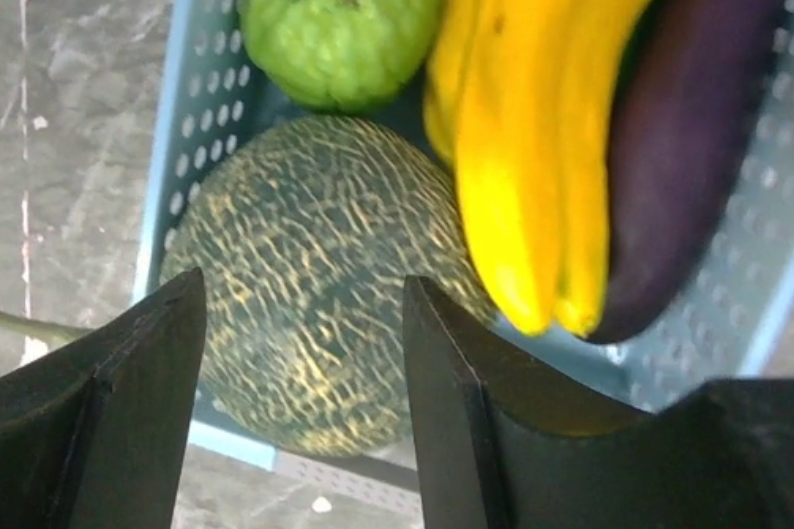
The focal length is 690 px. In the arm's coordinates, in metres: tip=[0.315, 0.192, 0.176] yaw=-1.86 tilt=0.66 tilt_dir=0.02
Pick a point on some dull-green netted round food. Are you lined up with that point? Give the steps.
Dull-green netted round food: pixel (321, 218)
Where the gripper would land, going straight down: (354, 221)
Offset right in the picture: about -0.010 m
Offset up in the picture: about 0.000 m
Picture right, in the arm's axes = (cos(yaw), sin(yaw)) = (cos(-1.86), sin(-1.86)) = (-0.285, -0.958)
Picture up, in the arm's axes = (-sin(yaw), cos(yaw)) = (0.958, -0.285)
Move = offset right * picture right + offset up * picture up = -0.010 * (-0.285, -0.958) + 0.000 * (0.958, -0.285) = (0.003, 0.010) m
New position = tip + move = (0.315, 0.192) + (0.003, 0.010) = (0.318, 0.202) m
Distance to move = sqrt(0.003^2 + 0.010^2) = 0.010 m
Lined up (within 0.02 m)? 0.010 < 0.02, so yes
